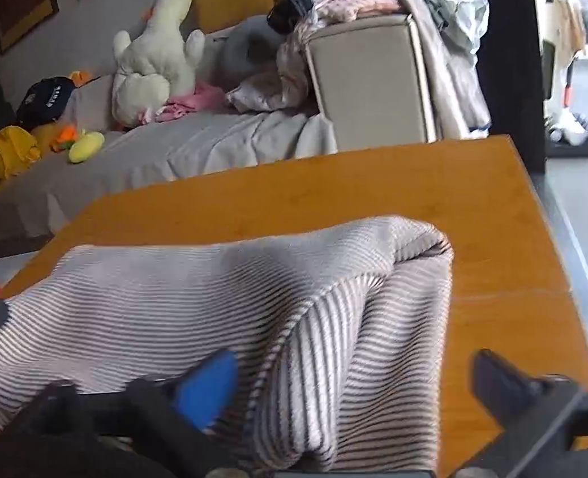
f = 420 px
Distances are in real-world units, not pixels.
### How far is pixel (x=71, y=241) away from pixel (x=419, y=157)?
44.1 centimetres or so.

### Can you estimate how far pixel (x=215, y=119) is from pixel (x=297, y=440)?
Best guess: 120.2 centimetres.

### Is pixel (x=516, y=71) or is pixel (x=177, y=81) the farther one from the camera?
Looks like pixel (x=177, y=81).

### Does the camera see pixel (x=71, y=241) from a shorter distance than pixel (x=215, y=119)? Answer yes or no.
yes

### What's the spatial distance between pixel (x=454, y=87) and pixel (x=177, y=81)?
Best guess: 104.4 centimetres.

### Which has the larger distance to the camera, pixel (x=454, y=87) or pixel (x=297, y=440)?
It's pixel (x=454, y=87).

